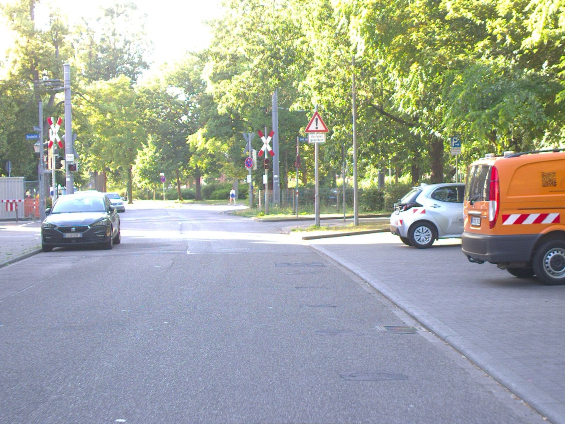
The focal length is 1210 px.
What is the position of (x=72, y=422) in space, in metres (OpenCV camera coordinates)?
(-1.39, 1.38, 8.05)

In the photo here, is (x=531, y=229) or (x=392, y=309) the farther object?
(x=531, y=229)

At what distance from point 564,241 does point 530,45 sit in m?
11.6

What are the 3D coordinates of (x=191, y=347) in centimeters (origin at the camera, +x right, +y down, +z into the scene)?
(-89, 132, 1188)

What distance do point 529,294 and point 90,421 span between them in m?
9.62

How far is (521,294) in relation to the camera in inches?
652

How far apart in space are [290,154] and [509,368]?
6169 cm

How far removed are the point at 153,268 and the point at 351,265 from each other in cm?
392

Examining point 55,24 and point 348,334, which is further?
point 55,24

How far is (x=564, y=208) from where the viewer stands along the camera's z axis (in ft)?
56.9

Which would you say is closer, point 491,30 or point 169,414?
point 169,414

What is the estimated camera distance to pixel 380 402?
29.1ft

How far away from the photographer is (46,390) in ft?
30.8

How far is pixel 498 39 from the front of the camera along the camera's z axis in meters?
28.8

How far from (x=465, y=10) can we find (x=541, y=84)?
3015 mm

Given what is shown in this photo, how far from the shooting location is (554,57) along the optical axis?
92.3 feet

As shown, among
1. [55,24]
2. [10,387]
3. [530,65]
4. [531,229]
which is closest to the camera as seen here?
[10,387]

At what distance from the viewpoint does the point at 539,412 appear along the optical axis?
8510 millimetres

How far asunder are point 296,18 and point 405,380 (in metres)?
35.1

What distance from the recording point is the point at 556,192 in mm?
17429

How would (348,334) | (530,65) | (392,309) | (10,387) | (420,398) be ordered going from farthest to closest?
(530,65), (392,309), (348,334), (10,387), (420,398)

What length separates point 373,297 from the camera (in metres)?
17.3

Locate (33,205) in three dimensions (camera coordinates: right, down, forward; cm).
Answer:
(-1262, -31, 6144)
